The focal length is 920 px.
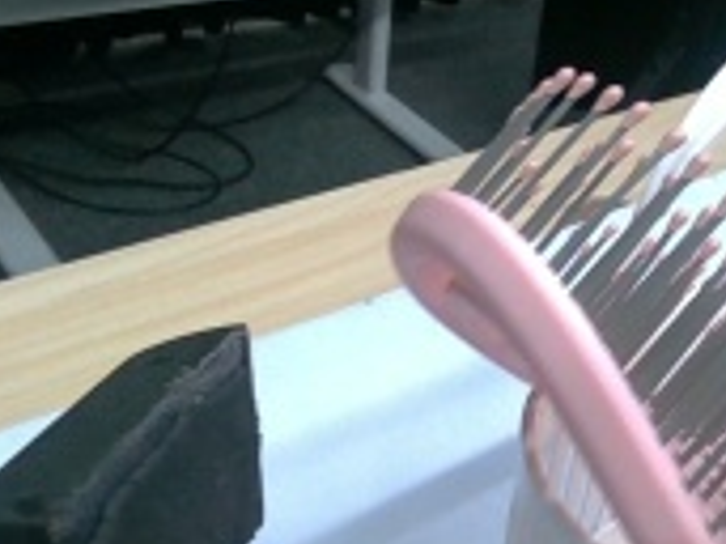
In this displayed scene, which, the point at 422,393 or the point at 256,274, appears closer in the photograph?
the point at 422,393

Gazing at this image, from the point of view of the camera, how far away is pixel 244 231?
41.3 centimetres

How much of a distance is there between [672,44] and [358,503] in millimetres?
1407

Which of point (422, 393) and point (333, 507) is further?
point (422, 393)

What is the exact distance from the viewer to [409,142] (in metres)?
1.75

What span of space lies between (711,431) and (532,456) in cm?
5.5

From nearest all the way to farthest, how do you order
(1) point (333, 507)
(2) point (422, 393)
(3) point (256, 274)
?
(1) point (333, 507) → (2) point (422, 393) → (3) point (256, 274)

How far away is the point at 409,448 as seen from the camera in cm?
28.9

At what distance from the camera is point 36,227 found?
151.0cm

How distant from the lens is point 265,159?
170.2cm

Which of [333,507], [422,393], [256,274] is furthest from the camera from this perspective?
[256,274]

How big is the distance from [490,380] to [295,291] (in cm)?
10.1

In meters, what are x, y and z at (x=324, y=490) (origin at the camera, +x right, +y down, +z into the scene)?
(-0.010, 0.065, 0.276)

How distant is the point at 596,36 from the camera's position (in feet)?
5.23

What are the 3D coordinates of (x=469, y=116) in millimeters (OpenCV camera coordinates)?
(220, -314, 1884)

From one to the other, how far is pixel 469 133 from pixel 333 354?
1.55 metres

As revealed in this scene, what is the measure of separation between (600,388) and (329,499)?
0.19 m

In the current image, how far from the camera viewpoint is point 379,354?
1.061ft

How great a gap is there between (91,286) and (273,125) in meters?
1.45

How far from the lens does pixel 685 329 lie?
102 mm

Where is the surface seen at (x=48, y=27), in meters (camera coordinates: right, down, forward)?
(-0.577, -0.458, 1.903)

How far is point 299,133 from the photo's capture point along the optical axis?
1.78m
